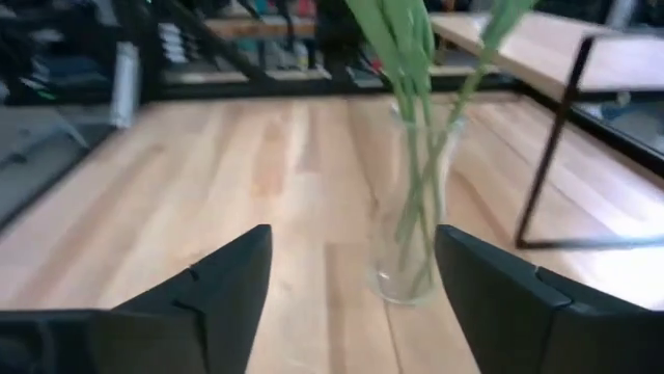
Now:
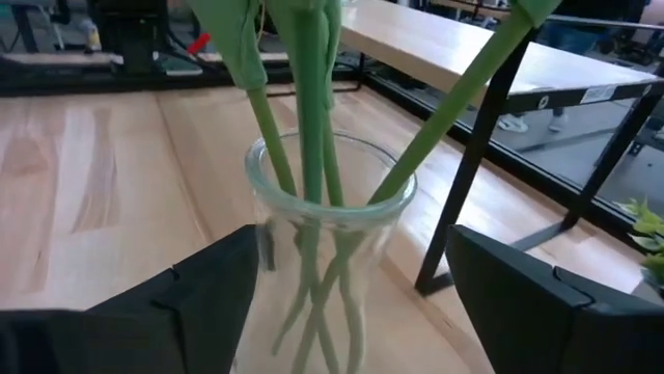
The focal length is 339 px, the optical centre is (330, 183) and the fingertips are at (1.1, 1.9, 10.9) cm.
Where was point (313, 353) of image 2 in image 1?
[415, 236]
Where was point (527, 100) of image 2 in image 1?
[601, 93]
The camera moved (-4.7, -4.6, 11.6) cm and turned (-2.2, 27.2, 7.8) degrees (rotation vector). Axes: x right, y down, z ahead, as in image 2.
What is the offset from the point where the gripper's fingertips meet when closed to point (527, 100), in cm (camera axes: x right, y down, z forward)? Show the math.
Match in image 1: (601, 93)
Lens distortion: small
With the camera's turn undone = (601, 93) rotated by (2.2, -27.2, -7.8) degrees = (389, 79)
Parallax in x = 389 - 527 = -138 px
Pixels from centre = 389 - 330 = 59 px
Depth = (focal length * move right - pixels from centre * move ahead) / parallax = (339 * (-4.7) - 59 * 11.6) / (-138) = (-1593.3 - 684.4) / (-138) = -2277.7 / (-138) = 16.5 cm
Right of the camera ~ 9.8 cm
Down from the camera ~ -4.1 cm
From the fingertips = (right, down, depth) - fingertips = (9.8, -4.1, 16.5) - (1.1, 1.9, 10.9) = (8.7, -6.0, 5.6) cm
Between the fingers? no
